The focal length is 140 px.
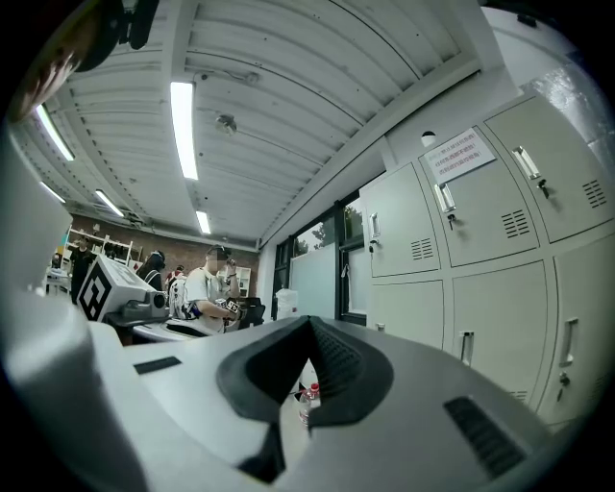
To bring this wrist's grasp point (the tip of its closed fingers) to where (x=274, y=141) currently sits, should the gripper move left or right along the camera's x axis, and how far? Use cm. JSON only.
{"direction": "left", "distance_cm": 41.5}

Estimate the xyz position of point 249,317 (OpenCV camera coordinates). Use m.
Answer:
(-1.191, 1.383, 2.545)

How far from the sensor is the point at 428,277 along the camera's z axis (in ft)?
1.224

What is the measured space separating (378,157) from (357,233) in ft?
2.915

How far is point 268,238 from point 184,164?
2854mm

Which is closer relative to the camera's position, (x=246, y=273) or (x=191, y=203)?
(x=191, y=203)

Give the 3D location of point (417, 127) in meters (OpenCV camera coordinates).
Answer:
(0.876, -0.979, 0.826)

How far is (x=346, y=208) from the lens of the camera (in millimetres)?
2007

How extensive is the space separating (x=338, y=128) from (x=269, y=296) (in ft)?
12.886

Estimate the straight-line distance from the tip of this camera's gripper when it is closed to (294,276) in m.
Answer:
3.042

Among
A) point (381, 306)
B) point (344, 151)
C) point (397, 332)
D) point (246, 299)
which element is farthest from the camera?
point (246, 299)

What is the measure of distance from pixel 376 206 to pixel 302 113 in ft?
4.280

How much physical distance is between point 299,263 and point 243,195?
1712 millimetres

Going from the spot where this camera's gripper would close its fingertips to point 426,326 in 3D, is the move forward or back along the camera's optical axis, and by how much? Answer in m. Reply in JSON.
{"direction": "forward", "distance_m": 0.232}

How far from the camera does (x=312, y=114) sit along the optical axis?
115.1 centimetres

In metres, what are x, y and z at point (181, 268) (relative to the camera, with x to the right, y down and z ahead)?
(-3.362, 0.572, 3.023)

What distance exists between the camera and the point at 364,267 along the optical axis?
4.999 feet

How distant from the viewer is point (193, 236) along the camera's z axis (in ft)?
12.533

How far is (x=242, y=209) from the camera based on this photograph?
2.924 meters

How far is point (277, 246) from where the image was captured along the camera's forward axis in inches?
170.07

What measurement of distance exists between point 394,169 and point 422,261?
1.337 ft

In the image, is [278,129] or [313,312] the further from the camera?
[313,312]

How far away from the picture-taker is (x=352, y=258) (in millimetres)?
1715

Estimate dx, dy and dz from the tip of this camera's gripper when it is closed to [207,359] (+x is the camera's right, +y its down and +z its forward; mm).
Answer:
(-31, -11, -68)

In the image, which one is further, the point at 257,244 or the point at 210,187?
the point at 257,244

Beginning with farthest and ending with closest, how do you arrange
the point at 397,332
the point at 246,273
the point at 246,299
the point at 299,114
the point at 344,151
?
1. the point at 246,273
2. the point at 246,299
3. the point at 344,151
4. the point at 299,114
5. the point at 397,332

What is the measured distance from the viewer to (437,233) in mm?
368
